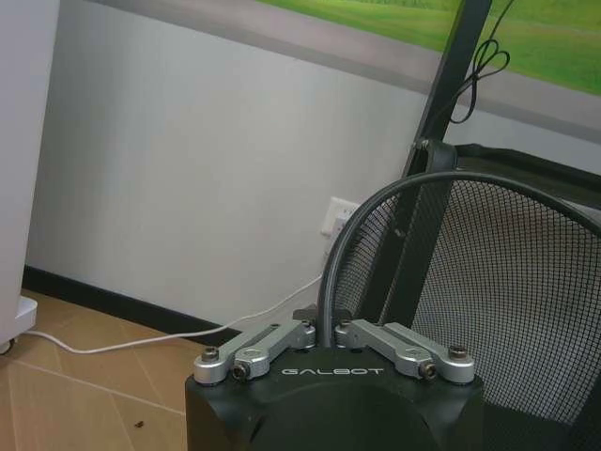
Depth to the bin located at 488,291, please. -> approx. 82.4 centimetres
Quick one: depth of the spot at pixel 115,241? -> approx. 86.9 centimetres
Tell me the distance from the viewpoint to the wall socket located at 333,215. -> approx. 80.6 centimetres
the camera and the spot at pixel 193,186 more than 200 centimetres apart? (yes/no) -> no
